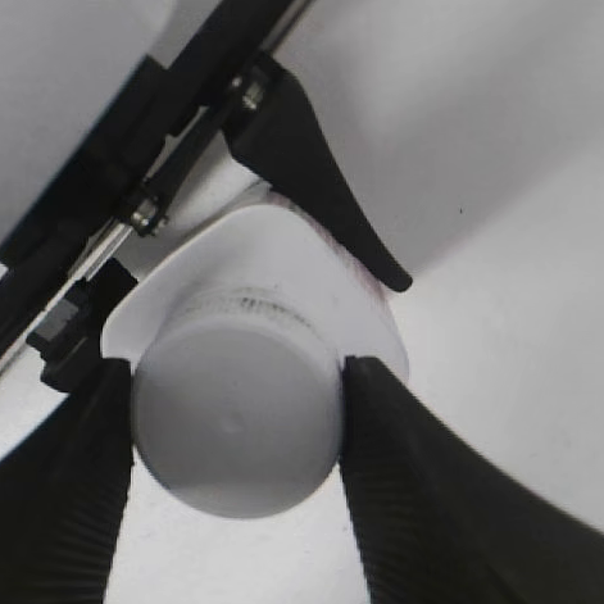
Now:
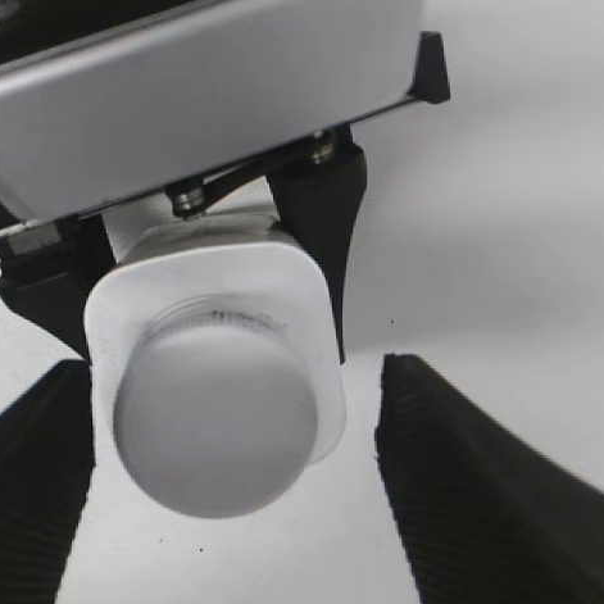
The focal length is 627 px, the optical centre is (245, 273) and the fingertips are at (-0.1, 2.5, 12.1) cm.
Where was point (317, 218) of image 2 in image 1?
[286, 160]
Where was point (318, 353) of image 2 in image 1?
[332, 298]
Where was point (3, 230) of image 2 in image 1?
[31, 324]
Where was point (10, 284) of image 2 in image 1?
[52, 367]
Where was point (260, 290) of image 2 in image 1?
[235, 265]
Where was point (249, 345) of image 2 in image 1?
[225, 331]
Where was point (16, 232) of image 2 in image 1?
[40, 322]
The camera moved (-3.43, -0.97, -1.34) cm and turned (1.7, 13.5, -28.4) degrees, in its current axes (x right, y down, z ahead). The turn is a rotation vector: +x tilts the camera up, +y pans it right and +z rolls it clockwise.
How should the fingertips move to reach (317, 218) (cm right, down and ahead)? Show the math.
In image 1: (286, 160)
Lens distortion: small
Without the rotation = (286, 160) rotated by (-1.7, -13.5, 28.4) degrees = (188, 175)
Shift in x = 188 − 317 = -129 px
Pixels from centre = 188 − 245 = -57 px
Depth = (focal length × move right − pixels from centre × move ahead) ÷ shift = (627 × (-3.43) − (-57) × (-1.34)) ÷ (-129) = (-2150.61 − 76.38) ÷ (-129) = -2226.99 ÷ (-129) = 17.3 cm
Right of the camera = (x − centre x) × depth ÷ focal length = (317 − 245) × 17.3 ÷ 627 = 2.0 cm
Down from the camera = (y − centre y) × depth ÷ focal length = (218 − 273) × 17.3 ÷ 627 = -1.5 cm
Offset = (right, down, depth) − fingertips = (2.0, -1.5, 17.3) − (-0.1, 2.5, 12.1) = (2.1, -4.0, 5.2) cm
Between the fingers? no
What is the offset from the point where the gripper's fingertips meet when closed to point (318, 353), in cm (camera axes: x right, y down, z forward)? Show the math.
In image 1: (332, 298)
Lens distortion: small
Without the rotation = (332, 298) rotated by (-1.7, -13.5, 28.4) degrees = (163, 318)
Shift in x = 163 − 318 = -155 px
Pixels from centre = 163 − 245 = -82 px
Depth = (focal length × move right − pixels from centre × move ahead) ÷ shift = (627 × (-3.43) − (-82) × (-1.34)) ÷ (-155) = (-2150.61 − 109.88) ÷ (-155) = -2260.49 ÷ (-155) = 14.6 cm
Right of the camera = (x − centre x) × depth ÷ focal length = (318 − 245) × 14.6 ÷ 627 = 1.7 cm
Down from the camera = (y − centre y) × depth ÷ focal length = (353 − 273) × 14.6 ÷ 627 = 1.9 cm
Offset = (right, down, depth) − fingertips = (1.7, 1.9, 14.6) − (-0.1, 2.5, 12.1) = (1.8, -0.6, 2.5) cm
Between the fingers? no
